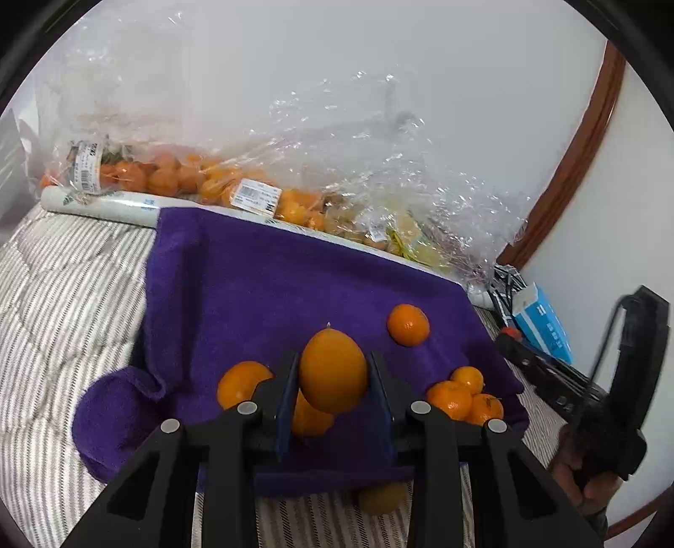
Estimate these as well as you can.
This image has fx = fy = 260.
range to the point at (267, 375)	13.4 cm
range to the point at (429, 435)	6.1 cm
the point at (450, 253) camera depth	33.7 cm
sensor-to-point at (124, 410) distance	7.6 cm
camera range gap the point at (359, 156) over the point at (122, 393)	24.4 cm
the point at (331, 397) distance to camera	9.7 cm
